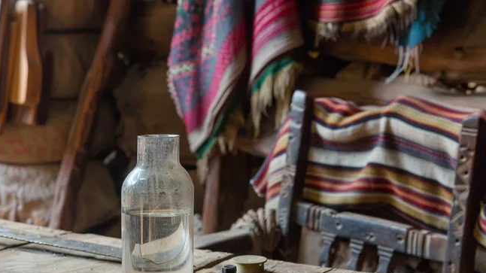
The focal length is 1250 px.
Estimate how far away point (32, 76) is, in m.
3.461
